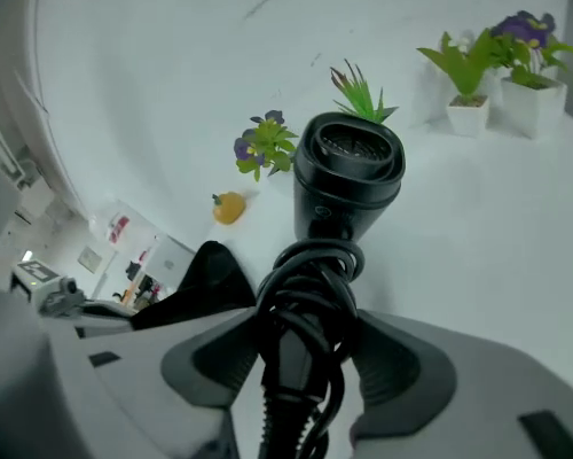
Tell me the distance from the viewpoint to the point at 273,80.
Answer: Roughly 25.1 cm
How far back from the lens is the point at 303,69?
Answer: Roughly 22.2 cm
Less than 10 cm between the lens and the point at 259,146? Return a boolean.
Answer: False
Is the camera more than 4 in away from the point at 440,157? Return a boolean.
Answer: True
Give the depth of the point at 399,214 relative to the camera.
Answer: Roughly 16.7 cm
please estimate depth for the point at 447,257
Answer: Roughly 10.9 cm
